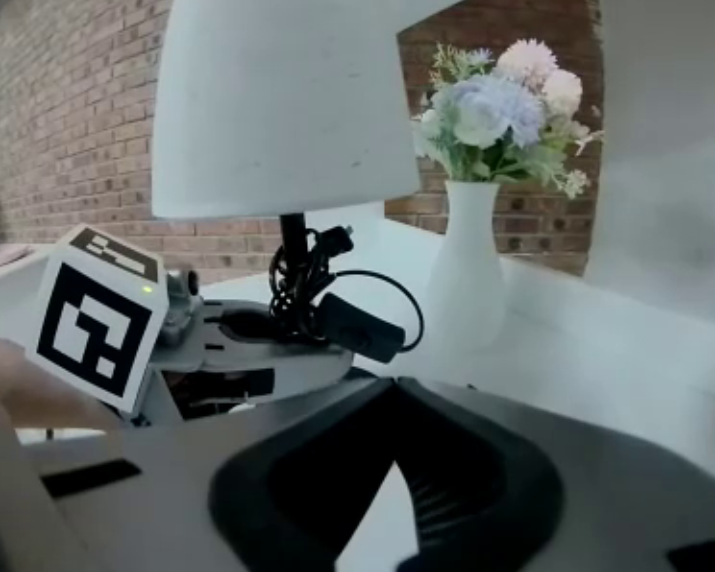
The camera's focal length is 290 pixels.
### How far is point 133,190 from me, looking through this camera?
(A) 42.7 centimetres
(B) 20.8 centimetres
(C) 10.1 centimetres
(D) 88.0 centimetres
(D)

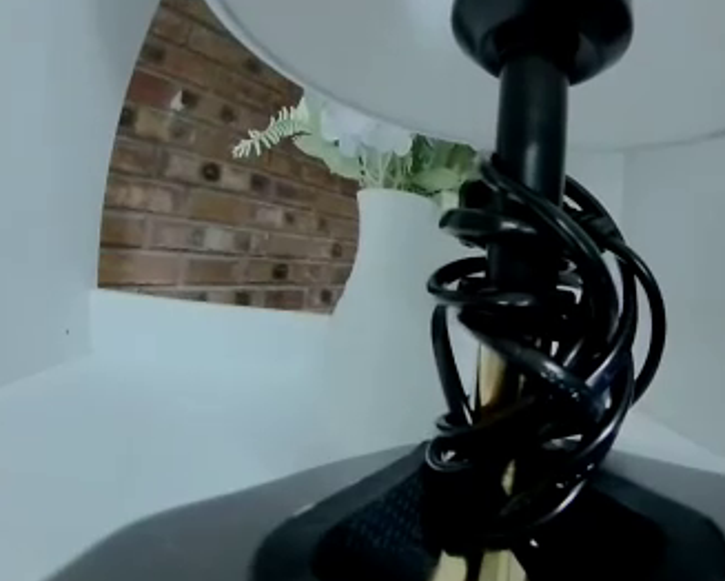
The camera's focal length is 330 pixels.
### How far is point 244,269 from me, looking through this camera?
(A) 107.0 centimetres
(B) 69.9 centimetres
(B)

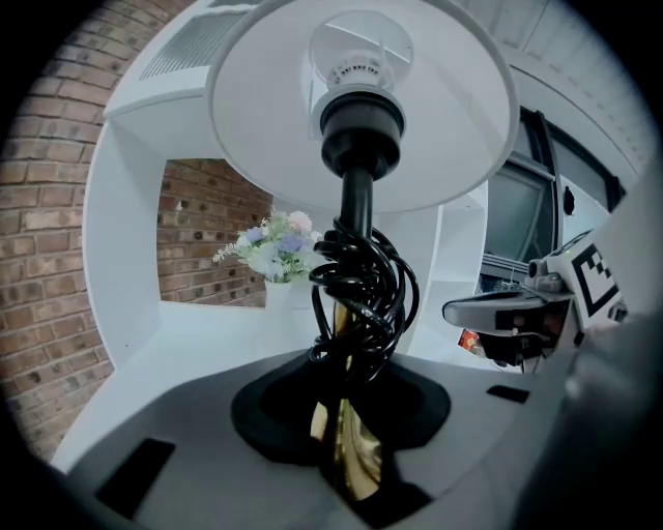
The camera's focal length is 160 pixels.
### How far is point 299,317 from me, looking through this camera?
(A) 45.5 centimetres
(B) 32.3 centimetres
(A)

